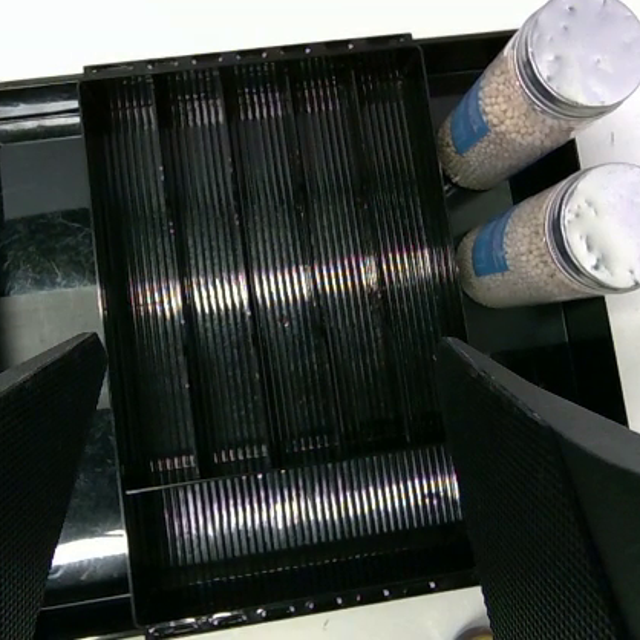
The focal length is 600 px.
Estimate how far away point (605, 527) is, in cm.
6.9
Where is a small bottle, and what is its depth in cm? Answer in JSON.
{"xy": [576, 58], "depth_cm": 26.5}
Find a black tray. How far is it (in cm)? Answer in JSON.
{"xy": [242, 215], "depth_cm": 39.3}
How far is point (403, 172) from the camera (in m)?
0.402
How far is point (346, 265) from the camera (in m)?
0.394
